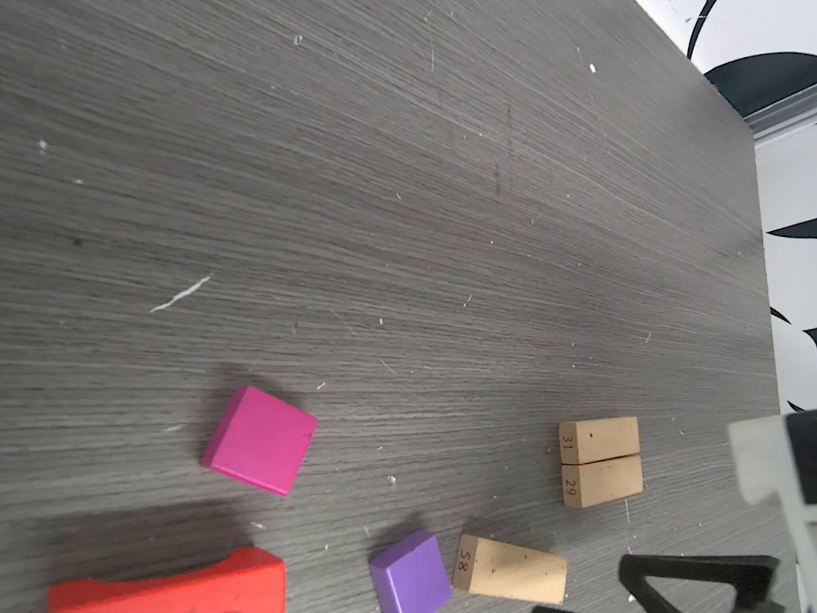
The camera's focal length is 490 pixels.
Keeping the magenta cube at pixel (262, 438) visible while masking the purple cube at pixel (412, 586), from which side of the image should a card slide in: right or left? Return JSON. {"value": "right"}
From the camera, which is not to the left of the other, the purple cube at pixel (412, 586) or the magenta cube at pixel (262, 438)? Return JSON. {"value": "the purple cube"}
